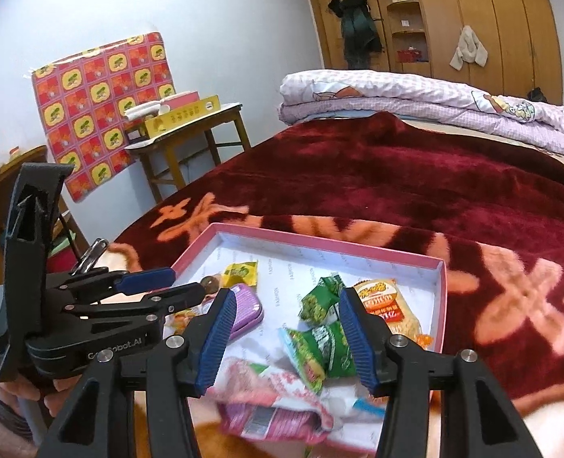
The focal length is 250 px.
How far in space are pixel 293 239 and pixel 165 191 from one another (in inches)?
53.45

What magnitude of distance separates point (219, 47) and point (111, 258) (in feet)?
6.230

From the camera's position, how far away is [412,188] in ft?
1.223

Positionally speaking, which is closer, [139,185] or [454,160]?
[454,160]

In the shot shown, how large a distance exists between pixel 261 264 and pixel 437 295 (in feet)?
0.638

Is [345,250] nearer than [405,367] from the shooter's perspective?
No

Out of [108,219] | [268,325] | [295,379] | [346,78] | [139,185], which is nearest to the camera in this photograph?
[295,379]

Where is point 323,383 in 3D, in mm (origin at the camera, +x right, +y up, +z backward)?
(32, -123, -168)

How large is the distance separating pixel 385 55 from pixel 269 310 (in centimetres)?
333.9

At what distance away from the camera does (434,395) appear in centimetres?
13.3

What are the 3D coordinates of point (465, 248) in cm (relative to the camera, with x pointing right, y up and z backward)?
(19.8, -2.1, -21.5)

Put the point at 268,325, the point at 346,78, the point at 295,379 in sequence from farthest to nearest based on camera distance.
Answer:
1. the point at 346,78
2. the point at 268,325
3. the point at 295,379

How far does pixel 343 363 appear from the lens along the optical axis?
15.9 centimetres

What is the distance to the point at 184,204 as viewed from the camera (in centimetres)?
47.9

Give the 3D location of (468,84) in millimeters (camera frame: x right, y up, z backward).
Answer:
(1846, 1456, -1629)

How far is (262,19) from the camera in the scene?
5.968ft

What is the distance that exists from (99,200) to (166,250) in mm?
1134

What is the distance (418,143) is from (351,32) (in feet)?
9.065

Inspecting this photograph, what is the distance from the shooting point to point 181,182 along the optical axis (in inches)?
45.17

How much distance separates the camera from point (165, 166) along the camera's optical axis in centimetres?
141.4

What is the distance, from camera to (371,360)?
0.069 m

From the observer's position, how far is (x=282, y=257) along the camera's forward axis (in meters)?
0.291

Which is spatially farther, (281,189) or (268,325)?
(281,189)
